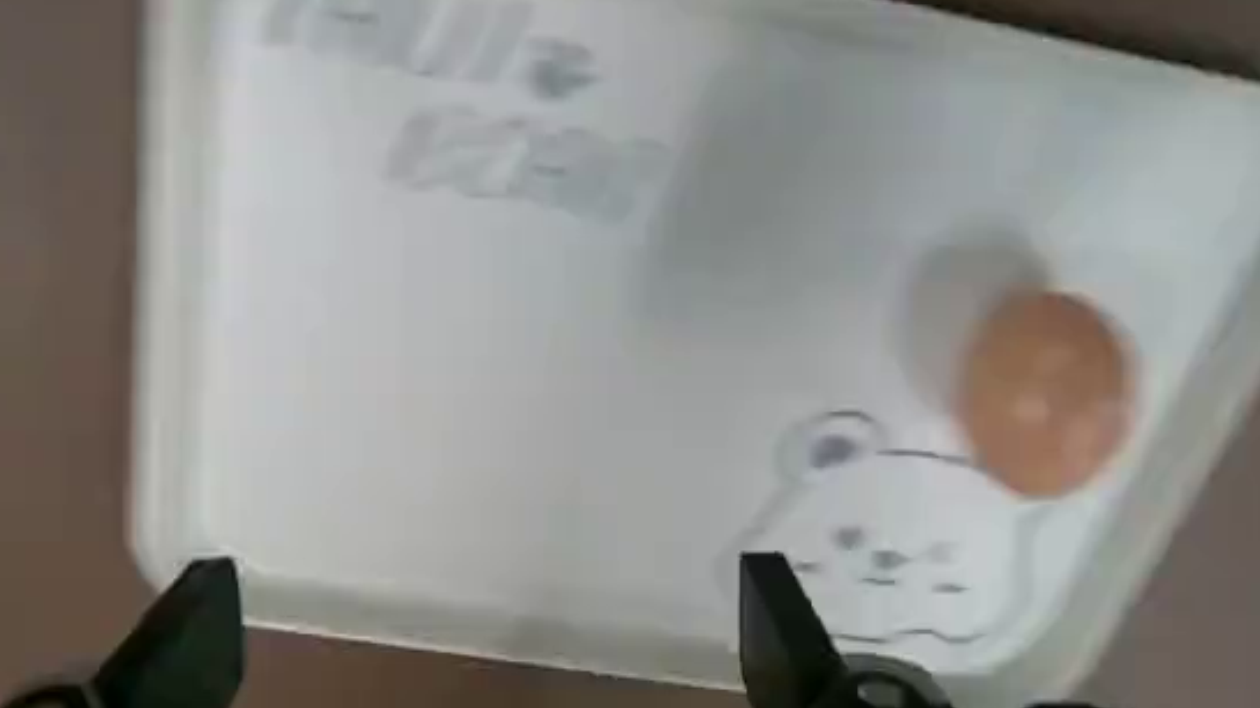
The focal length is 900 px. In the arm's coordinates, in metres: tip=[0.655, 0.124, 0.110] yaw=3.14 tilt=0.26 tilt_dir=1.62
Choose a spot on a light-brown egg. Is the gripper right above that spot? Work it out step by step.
Light-brown egg: pixel (1043, 378)
Spot straight below the gripper: (511, 311)
Error right in the picture ≈ 0.145 m
Error up in the picture ≈ -0.015 m
Picture right, in the arm's axes = (cos(yaw), sin(yaw)) = (cos(3.14), sin(3.14)) = (-1.000, 0.002)
Picture up, in the arm's axes = (-sin(yaw), cos(yaw)) = (-0.002, -1.000)
Move = error right × picture right + error up × picture up = 0.145 × (-1.000, 0.002) + (-0.015) × (-0.002, -1.000) = (-0.145, 0.015) m
Goal = tip + move = (0.655, 0.124) + (-0.145, 0.015) = (0.510, 0.139) m
Distance to move = √((-0.145)² + 0.015²) = 0.146 m
Lined up (within 0.02 m)? 0.146 ≥ 0.02, so no
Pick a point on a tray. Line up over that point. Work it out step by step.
Tray: pixel (572, 255)
Spot straight below the gripper: (511, 311)
Error right in the picture ≈ 0.017 m
Error up in the picture ≈ 0.017 m
Picture right, in the arm's axes = (cos(yaw), sin(yaw)) = (cos(3.14), sin(3.14)) = (-1.000, 0.002)
Picture up, in the arm's axes = (-sin(yaw), cos(yaw)) = (-0.002, -1.000)
Move = error right × picture right + error up × picture up = 0.017 × (-1.000, 0.002) + 0.017 × (-0.002, -1.000) = (-0.017, -0.017) m
Goal = tip + move = (0.655, 0.124) + (-0.017, -0.017) = (0.638, 0.107) m
Distance to move = √((-0.017)² + (-0.017)²) = 0.024 m
Lined up to begin with (within 0.02 m)? 0.024 ≥ 0.02, so no
